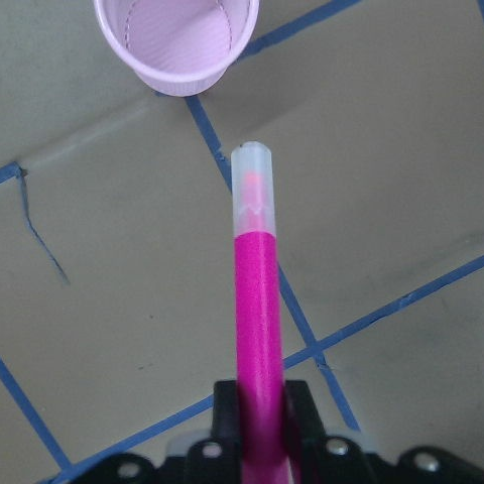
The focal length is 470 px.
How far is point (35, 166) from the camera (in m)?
0.359
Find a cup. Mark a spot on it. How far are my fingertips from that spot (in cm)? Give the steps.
Where the fingertips would meet: at (260, 410), depth ≈ 16.0 cm
Cup: at (179, 44), depth ≈ 34.6 cm
Ahead = object depth − fingertip depth = 34.6 − 16.0 = 18.6 cm
Right of the fingertips ≈ -4.6 cm
Down from the fingertips ≈ -20.3 cm
Straight-line distance = √(ahead² + right² + down²) = √(18.6² + (-4.6)² + (-20.3)²) = 27.9 cm
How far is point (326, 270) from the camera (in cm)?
39.7
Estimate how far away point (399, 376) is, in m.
0.423
